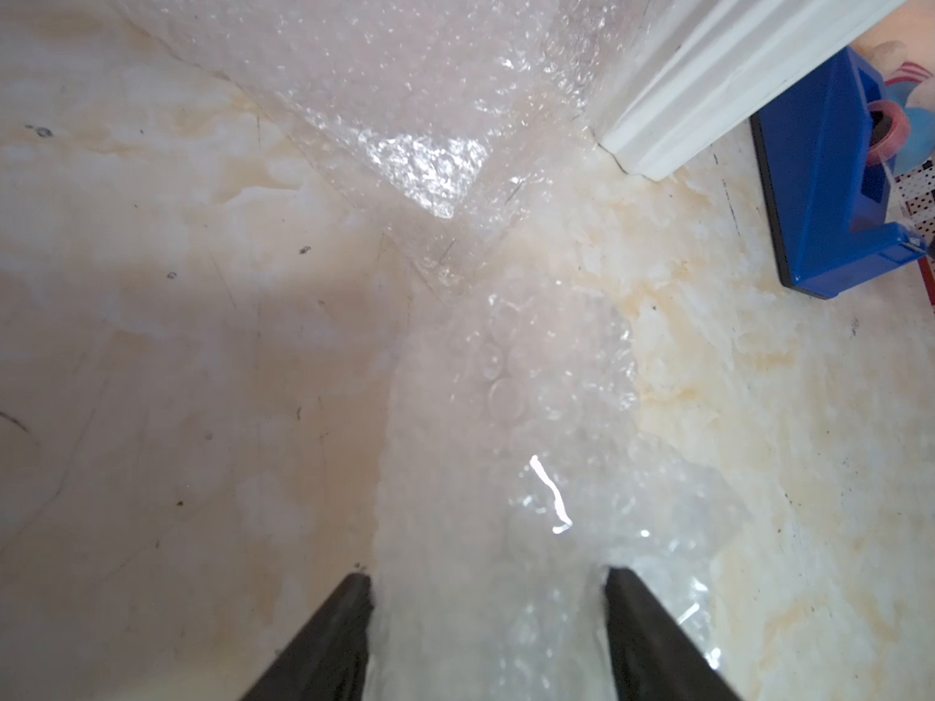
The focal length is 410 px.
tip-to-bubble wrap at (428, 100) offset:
left: 1 inch, then up: 4 inches, then forward: 5 inches
